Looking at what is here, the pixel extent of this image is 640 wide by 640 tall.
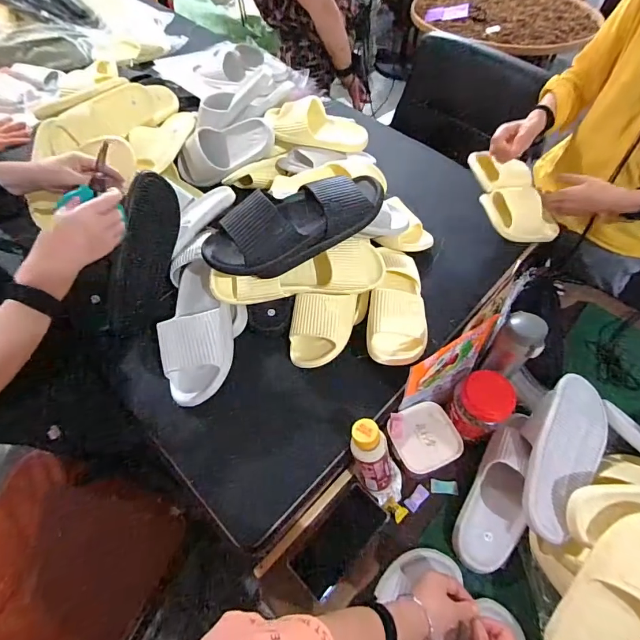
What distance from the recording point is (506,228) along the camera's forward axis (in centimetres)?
76.2

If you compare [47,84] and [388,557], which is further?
[47,84]

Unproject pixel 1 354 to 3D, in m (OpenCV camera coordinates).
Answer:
(-0.384, 0.040, 0.496)

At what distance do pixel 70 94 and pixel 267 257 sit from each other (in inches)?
26.87

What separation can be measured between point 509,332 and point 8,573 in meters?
1.100

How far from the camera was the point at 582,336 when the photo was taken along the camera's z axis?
0.855 metres

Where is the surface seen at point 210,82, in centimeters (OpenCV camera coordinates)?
(-32.9, -72.4, 118.6)

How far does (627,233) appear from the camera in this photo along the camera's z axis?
820mm

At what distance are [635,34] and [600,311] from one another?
55.3cm

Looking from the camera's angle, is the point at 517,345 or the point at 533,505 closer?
the point at 533,505

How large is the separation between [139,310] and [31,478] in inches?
21.41

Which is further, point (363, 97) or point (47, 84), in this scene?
point (363, 97)

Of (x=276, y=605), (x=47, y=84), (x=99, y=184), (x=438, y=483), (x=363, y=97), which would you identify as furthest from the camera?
(x=363, y=97)

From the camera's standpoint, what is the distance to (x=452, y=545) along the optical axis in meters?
0.638

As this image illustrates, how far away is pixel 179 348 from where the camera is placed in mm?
665

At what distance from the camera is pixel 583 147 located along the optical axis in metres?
0.805

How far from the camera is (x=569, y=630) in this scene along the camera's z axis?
514 millimetres

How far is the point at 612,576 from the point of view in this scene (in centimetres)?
48.3

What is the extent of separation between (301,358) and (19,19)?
1.563 m

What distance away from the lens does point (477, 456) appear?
2.269ft

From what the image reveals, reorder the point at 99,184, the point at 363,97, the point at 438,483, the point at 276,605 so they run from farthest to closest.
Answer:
the point at 363,97
the point at 438,483
the point at 276,605
the point at 99,184

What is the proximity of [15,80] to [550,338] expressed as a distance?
152.8 centimetres

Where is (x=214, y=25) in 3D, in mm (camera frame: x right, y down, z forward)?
(-417, -1180, 1549)
